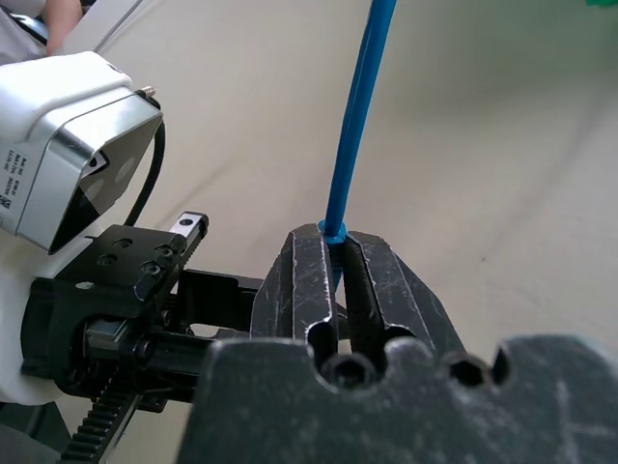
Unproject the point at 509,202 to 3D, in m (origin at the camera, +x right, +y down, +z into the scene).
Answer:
(0.081, -0.012, 0.150)

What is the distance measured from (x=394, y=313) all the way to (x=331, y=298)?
0.011m

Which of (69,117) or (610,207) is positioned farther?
(610,207)

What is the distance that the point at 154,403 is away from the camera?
4.92 inches

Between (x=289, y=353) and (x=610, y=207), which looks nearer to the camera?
(x=289, y=353)

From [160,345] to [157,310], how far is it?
0.044 feet

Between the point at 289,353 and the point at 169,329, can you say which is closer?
the point at 289,353

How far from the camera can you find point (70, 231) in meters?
0.110

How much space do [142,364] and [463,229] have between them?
12.6 centimetres

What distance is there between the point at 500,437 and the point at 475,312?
0.354 feet

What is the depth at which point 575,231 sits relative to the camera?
0.134 meters

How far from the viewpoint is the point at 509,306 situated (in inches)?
5.25

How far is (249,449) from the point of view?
0.038m

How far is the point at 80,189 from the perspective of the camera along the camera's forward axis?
95 millimetres

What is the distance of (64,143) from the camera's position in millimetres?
84

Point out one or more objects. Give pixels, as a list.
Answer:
- blue cable [356, 116]

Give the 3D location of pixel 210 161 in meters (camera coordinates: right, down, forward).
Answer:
(-0.063, -0.047, 0.256)

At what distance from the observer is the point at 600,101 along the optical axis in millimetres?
150
